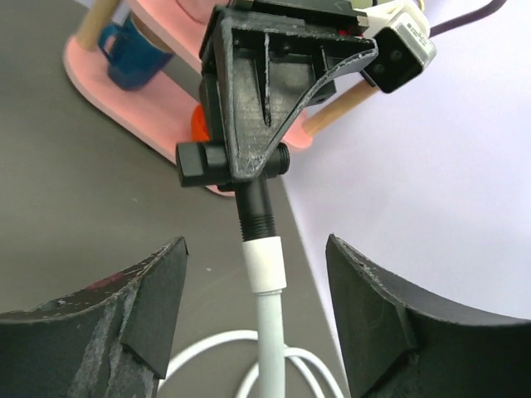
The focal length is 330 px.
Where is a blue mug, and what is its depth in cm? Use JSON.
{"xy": [137, 55], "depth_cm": 47.9}
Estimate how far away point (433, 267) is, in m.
0.624
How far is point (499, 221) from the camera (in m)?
0.566
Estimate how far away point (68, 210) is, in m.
0.411
